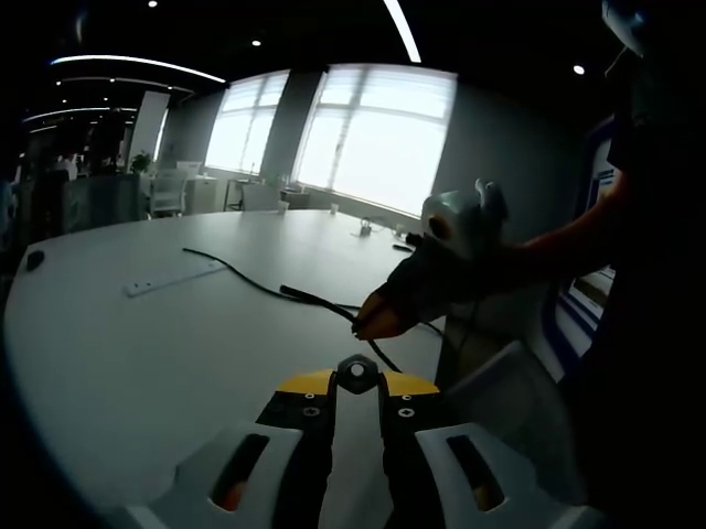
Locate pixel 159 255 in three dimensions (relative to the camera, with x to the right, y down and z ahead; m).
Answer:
(-0.580, -0.033, 0.502)

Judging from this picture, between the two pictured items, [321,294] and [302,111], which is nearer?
[321,294]

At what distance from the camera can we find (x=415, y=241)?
1.654m

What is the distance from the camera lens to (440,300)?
22.0 cm

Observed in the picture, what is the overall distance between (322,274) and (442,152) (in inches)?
83.07

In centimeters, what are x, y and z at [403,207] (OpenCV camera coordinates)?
(51.4, -65.4, 251.5)

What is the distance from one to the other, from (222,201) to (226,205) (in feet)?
0.957

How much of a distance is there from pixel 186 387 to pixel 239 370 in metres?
0.090

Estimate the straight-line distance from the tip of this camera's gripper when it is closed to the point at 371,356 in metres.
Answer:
0.315

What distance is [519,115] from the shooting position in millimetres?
1619

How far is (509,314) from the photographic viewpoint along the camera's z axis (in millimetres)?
2082

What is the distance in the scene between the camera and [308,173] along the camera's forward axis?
3.002 m

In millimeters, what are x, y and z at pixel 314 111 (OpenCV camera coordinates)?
(-608, -2229, 2795)

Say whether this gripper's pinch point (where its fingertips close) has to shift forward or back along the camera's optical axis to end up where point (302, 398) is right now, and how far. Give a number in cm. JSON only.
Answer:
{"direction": "back", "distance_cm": 3.6}

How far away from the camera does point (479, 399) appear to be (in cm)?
27.5

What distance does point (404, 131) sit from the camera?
232.8 centimetres

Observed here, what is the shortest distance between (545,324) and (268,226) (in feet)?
7.510

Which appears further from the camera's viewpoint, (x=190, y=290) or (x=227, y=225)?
(x=227, y=225)

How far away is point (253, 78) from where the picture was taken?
10.436 feet

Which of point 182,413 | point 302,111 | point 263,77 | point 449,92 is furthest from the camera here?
point 263,77

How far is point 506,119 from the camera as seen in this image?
66.92 inches

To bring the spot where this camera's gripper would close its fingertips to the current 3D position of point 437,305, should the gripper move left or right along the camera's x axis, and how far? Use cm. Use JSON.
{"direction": "right", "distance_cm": 7.6}

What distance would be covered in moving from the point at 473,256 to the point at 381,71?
330.7 centimetres

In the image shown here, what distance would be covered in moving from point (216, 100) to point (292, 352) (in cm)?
600.7

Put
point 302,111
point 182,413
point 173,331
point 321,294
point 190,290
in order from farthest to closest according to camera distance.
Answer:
point 302,111, point 321,294, point 190,290, point 173,331, point 182,413

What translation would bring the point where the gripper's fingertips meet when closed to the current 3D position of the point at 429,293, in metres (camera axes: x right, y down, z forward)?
(0.070, -0.031, 0.111)

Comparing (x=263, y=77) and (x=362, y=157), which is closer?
(x=362, y=157)
